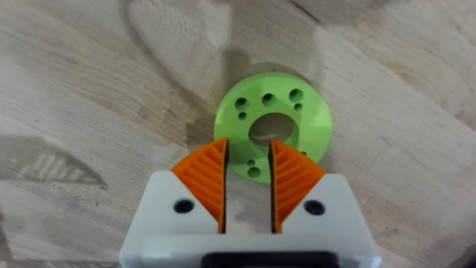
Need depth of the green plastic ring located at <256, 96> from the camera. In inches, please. 7.1 in
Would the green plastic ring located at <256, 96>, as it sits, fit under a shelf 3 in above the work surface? yes
